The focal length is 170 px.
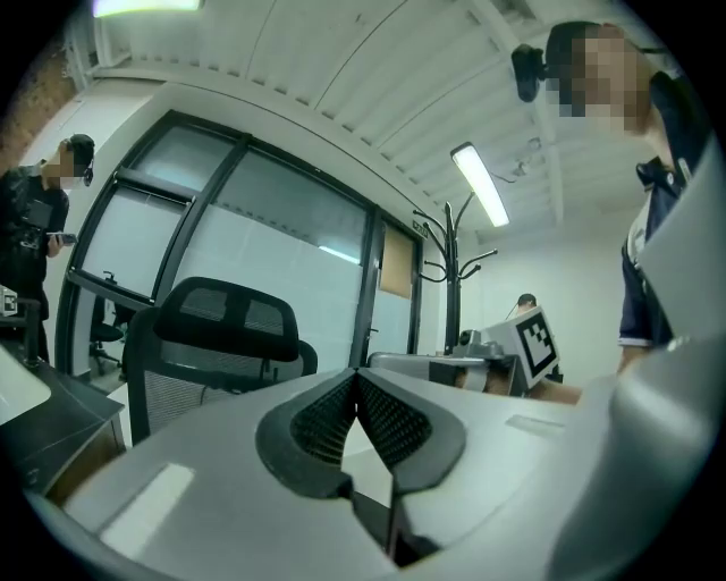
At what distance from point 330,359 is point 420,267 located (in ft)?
5.669

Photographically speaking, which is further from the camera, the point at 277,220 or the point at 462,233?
the point at 462,233

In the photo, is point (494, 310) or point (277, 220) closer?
point (277, 220)

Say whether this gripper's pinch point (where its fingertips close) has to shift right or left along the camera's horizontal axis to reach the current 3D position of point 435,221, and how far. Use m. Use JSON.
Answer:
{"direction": "right", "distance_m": 0.346}

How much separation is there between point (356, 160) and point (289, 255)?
3.706 ft

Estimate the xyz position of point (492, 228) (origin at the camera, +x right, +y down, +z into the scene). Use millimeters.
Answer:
(2190, -971, 2298)

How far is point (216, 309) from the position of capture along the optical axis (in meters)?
0.343

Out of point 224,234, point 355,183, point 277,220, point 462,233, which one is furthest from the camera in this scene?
point 462,233

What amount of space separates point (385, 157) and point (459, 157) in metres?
0.877

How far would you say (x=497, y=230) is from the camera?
2.260 metres

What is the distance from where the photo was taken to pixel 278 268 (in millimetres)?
1316

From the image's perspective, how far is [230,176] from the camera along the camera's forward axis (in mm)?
1145

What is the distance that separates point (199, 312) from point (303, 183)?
1705 mm

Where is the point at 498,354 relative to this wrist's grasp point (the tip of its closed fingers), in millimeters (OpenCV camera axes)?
(114, 5, 9)

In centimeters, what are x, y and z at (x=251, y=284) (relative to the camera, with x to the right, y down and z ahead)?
(-81.3, -2.9, 117.9)

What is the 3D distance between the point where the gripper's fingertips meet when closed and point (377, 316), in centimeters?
173.9

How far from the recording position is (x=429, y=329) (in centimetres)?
205.2

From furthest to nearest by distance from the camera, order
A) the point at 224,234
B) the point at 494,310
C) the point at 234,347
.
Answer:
1. the point at 494,310
2. the point at 224,234
3. the point at 234,347

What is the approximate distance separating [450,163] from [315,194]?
1504 millimetres

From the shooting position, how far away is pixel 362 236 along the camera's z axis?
192.5 cm

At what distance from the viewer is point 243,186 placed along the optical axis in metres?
1.210

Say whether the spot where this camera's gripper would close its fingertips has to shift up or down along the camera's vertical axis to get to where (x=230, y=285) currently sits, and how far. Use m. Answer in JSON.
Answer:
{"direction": "up", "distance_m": 0.060}

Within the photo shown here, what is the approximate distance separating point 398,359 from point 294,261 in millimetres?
1419

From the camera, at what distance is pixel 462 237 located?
2.584 m

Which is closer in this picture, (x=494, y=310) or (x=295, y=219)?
(x=295, y=219)

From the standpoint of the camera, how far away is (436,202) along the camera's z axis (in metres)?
2.113

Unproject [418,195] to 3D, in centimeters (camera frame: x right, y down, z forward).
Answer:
(74.4, -115.8, 193.3)
